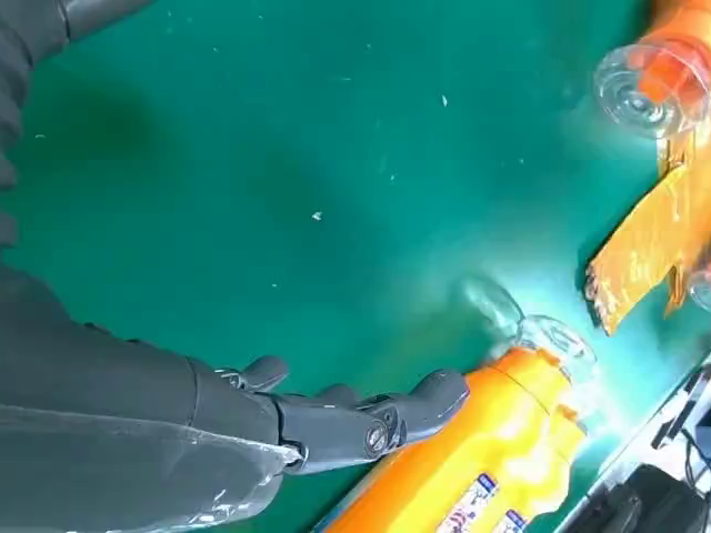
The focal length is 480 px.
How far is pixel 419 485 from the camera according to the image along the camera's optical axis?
11.84 inches

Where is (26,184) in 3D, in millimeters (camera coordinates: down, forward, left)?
(-27, 154, 107)

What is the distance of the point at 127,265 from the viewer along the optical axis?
18.4 cm

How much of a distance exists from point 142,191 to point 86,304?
49mm

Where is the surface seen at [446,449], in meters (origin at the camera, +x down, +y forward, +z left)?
(0.117, 0.307, -0.058)

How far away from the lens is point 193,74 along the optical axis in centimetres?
16.9

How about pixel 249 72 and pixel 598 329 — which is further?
pixel 598 329

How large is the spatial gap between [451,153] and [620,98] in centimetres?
12.0

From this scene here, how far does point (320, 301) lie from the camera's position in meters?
0.248

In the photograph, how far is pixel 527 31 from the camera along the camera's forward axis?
0.820 feet

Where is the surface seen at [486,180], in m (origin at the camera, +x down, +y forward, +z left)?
(-0.050, 0.282, -0.076)

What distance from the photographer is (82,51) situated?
14.8 cm

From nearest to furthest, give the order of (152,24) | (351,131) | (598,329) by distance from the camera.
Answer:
(152,24) → (351,131) → (598,329)

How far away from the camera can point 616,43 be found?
11.64 inches

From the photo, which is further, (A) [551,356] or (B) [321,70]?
(A) [551,356]

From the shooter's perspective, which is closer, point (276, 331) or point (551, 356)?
point (276, 331)

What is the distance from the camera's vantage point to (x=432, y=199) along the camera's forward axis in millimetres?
263

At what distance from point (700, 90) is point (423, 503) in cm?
28.4

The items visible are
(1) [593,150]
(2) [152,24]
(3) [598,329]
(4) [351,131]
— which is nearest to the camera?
(2) [152,24]

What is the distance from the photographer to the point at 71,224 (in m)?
0.166

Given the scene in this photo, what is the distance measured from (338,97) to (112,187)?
97mm

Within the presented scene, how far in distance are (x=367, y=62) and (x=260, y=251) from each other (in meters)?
0.094

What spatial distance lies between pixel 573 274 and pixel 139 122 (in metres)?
0.344
